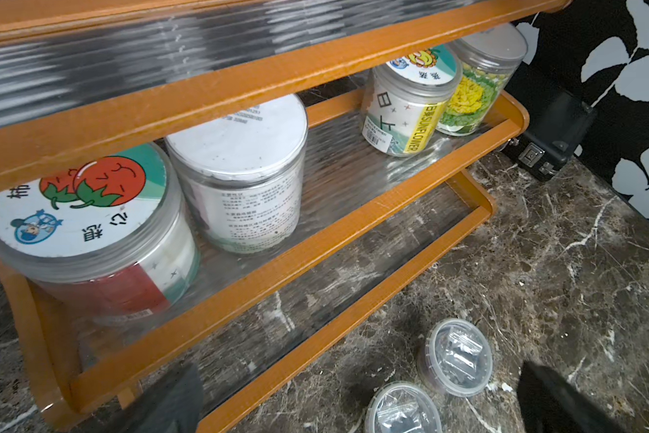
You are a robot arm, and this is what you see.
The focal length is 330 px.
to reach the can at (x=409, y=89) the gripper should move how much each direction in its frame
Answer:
right 4.2 cm / up 3.4 cm / forward 23.0 cm
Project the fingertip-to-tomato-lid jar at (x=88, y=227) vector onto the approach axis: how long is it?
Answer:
approx. 7.3 cm
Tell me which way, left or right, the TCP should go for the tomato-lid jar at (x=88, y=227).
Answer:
left
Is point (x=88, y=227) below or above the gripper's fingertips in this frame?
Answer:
above
